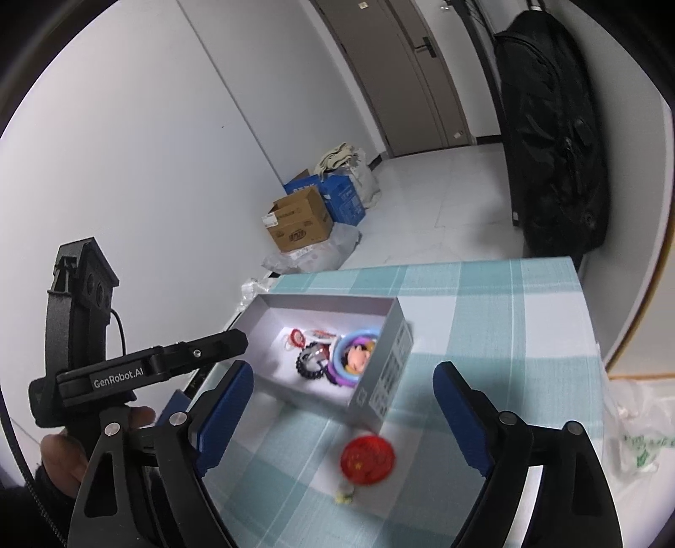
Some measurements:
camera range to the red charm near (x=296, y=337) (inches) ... 11.4
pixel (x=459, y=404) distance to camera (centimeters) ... 8.0
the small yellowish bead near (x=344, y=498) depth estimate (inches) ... 5.8
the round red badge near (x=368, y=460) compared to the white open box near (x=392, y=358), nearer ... round red badge
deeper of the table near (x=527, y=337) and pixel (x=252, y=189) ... pixel (x=252, y=189)
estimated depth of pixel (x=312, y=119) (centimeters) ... 148.5
